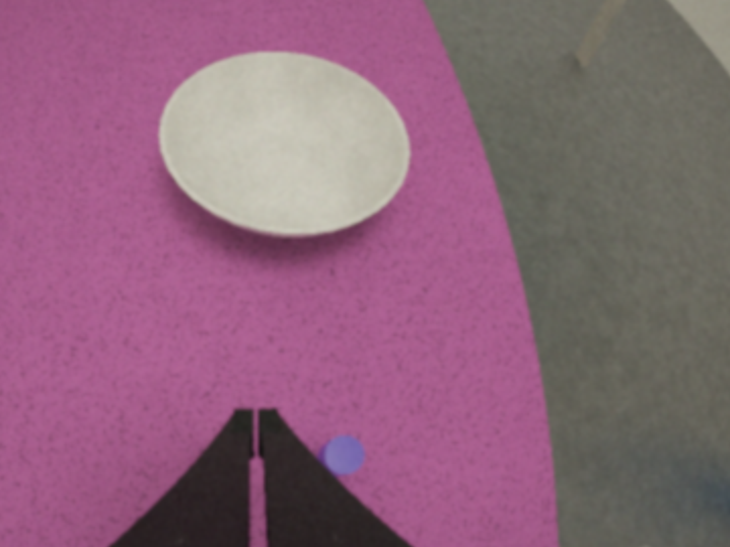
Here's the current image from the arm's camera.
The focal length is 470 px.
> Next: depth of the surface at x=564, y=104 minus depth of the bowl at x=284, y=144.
70.8 in behind.
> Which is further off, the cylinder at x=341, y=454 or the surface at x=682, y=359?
I think the surface at x=682, y=359.
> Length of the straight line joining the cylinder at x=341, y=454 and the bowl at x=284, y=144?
approx 9.6 in
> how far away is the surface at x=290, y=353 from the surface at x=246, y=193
My estimate is 5.0 in.
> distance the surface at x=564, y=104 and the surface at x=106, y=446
About 96.7 in, straight-line.
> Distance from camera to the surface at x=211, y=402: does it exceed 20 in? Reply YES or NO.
NO
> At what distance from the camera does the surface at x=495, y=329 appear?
Roughly 13.5 in from the viewpoint.
